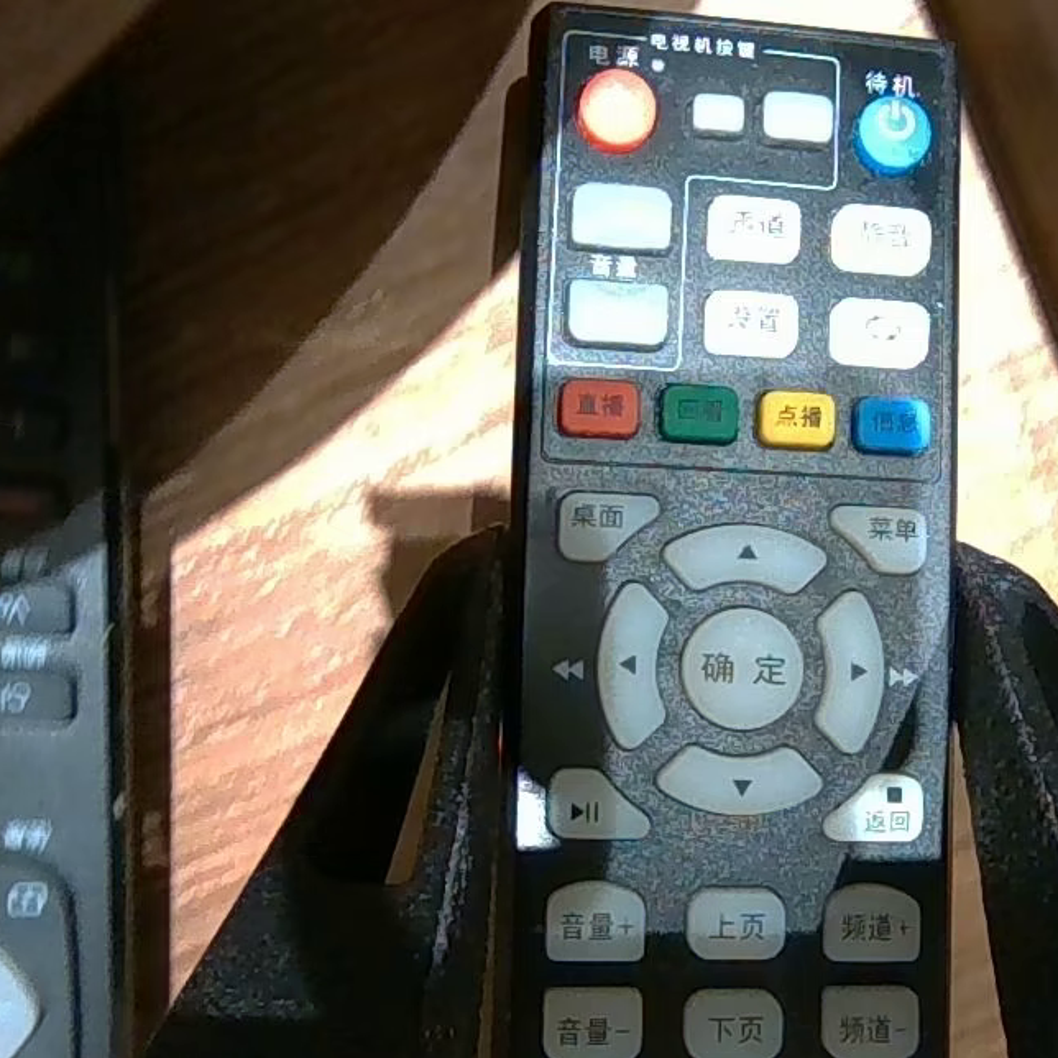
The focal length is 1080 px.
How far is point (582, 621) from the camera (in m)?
0.087
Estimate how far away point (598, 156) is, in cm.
8.8
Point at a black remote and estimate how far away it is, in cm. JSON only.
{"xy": [733, 470], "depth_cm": 8.9}
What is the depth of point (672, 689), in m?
0.088
